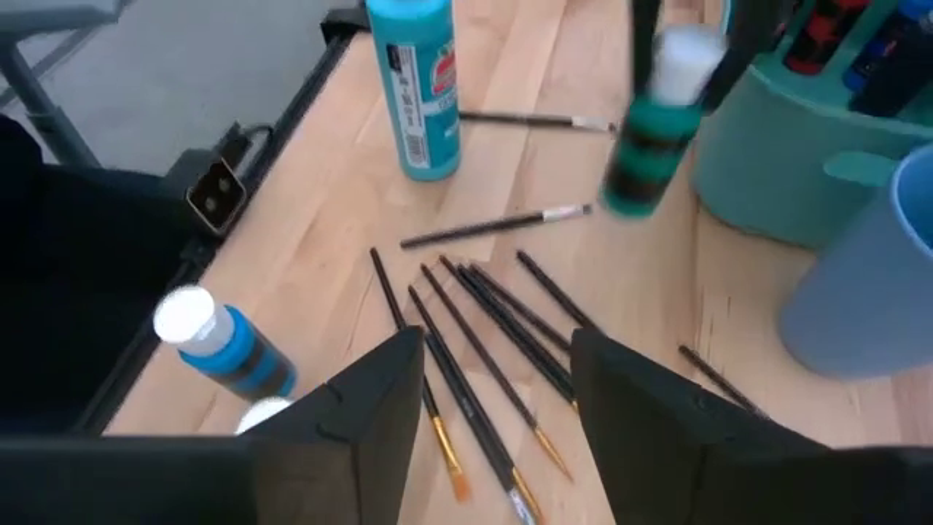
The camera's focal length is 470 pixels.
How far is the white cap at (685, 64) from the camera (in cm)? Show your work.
True size ≈ 2.3 cm
Edge pixels: (654, 59), (713, 70)
Size in pixels = √((713 - 654)² + (70 - 59)²) = 60 px
Distance from the camera = focal length × true size / size in pixels = 470 × 2.3 / 60 = 18.0 cm
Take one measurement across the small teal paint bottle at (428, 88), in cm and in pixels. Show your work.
True size ≈ 4.5 cm
Edge pixels: (385, 91), (454, 87)
Size in pixels = √((454 - 385)² + (91 - 87)²) = 69 px
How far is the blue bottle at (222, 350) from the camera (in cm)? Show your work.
True size ≈ 3.2 cm
Edge pixels: (207, 376), (244, 316)
Size in pixels = √((244 - 207)² + (376 - 316)²) = 70 px
Distance from the camera = focal length × true size / size in pixels = 470 × 3.2 / 70 = 21.5 cm
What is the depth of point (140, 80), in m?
1.749
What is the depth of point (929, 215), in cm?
22.5
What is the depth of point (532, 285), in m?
0.320
